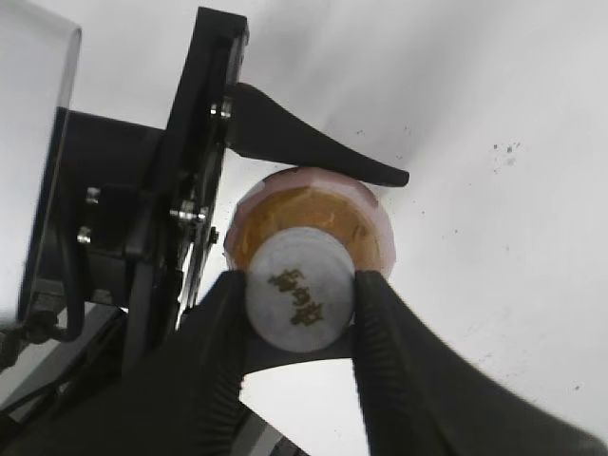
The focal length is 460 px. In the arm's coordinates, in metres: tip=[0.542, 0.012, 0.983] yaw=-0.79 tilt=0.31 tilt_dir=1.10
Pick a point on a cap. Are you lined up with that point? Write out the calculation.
Cap: at (299, 294)
Where the gripper would land: (301, 308)
Error right in the picture ~ 0.001 m
Error up in the picture ~ 0.009 m
Picture right, in the arm's axes = (cos(yaw), sin(yaw)) = (cos(-0.79), sin(-0.79)) = (0.704, -0.710)
Picture up, in the arm's axes = (-sin(yaw), cos(yaw)) = (0.710, 0.704)
Move = error right * picture right + error up * picture up = 0.001 * (0.704, -0.710) + 0.009 * (0.710, 0.704) = (0.007, 0.006) m
Goal = tip + move = (0.542, 0.012) + (0.007, 0.006) = (0.549, 0.018) m
Distance to move = sqrt(0.007**2 + 0.006**2) = 0.009 m
Lined up (within 0.02 m)? 0.009 < 0.02, so yes
